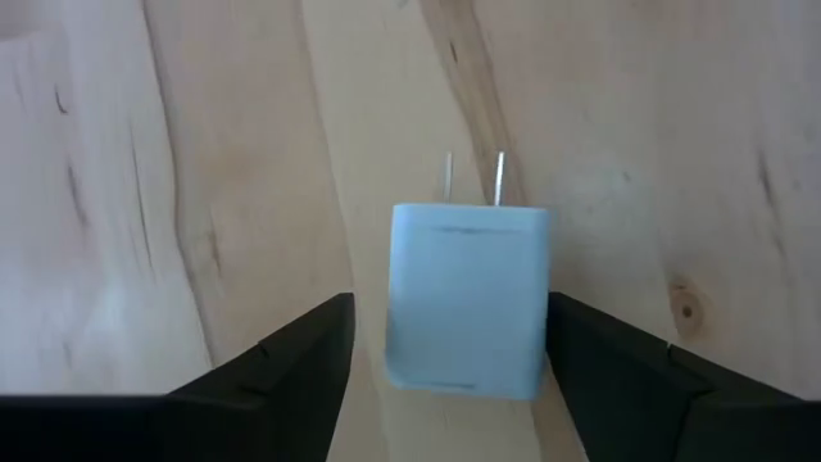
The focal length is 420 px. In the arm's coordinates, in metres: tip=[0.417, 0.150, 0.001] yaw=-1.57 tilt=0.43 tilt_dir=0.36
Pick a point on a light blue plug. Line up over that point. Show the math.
Light blue plug: at (468, 298)
Spot straight below the gripper: (452, 307)
Gap right in the picture ≈ 0.005 m
Gap up in the picture ≈ 0.003 m
Picture right, in the arm's axes = (cos(yaw), sin(yaw)) = (cos(-1.57), sin(-1.57)) = (0.001, -1.000)
Picture up, in the arm's axes = (-sin(yaw), cos(yaw)) = (1.000, 0.001)
Move = gap right × picture right + gap up × picture up = 0.005 × (0.001, -1.000) + 0.003 × (1.000, 0.001) = (0.003, -0.005) m
Target = tip + move = (0.417, 0.150) + (0.003, -0.005) = (0.420, 0.145) m
Distance to move = √(0.003² + (-0.005)²) = 0.006 m
Lined up before the move (within 0.02 m)? 0.006 < 0.02, so yes
